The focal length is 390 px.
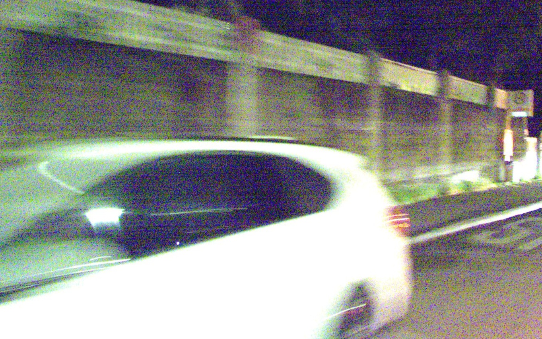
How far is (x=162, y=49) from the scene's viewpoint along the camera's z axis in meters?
5.87

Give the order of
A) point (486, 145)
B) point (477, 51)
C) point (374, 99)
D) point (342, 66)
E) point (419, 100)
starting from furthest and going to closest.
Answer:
point (486, 145)
point (477, 51)
point (419, 100)
point (374, 99)
point (342, 66)

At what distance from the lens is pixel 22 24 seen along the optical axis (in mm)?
4743

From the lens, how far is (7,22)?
4.70 meters

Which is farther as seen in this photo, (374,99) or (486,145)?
(486,145)

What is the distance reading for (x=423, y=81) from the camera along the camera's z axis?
1091cm

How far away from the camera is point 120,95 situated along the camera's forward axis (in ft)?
17.7

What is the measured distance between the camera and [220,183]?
335 centimetres

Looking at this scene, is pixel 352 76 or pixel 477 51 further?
pixel 477 51

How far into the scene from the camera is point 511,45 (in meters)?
13.9

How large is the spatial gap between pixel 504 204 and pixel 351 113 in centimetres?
472

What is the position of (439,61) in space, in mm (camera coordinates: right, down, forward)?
(7056, -4375, 16321)

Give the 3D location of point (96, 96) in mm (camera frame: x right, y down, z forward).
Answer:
(-2339, -940, 5219)

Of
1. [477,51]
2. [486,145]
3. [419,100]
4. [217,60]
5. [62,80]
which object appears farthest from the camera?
[486,145]

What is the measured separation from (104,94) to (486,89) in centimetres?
1327

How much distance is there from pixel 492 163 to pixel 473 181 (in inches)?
70.6

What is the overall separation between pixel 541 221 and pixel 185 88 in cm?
778

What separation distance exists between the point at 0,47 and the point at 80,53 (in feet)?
2.83

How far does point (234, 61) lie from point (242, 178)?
13.2ft

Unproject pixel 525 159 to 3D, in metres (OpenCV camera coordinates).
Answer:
(10.49, -0.40, 16.27)

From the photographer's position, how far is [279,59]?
24.2ft

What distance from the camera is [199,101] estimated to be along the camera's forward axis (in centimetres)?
617

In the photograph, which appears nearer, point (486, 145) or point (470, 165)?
point (470, 165)
